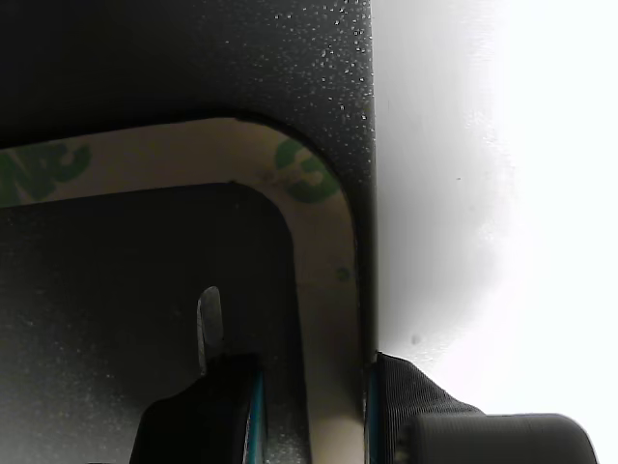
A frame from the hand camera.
Report the depth value at the spot at 483,154. I need it in cm. A rough figure will do. Tell me briefly.
Roughly 12 cm.
Quick one: depth of the spot at 545,112? I need it in cm. A rough figure will do. Tell me briefly.
About 11 cm.
i need the depth for the spot at 475,129
I need it in cm. A rough figure will do. Tell me briefly.
11 cm.
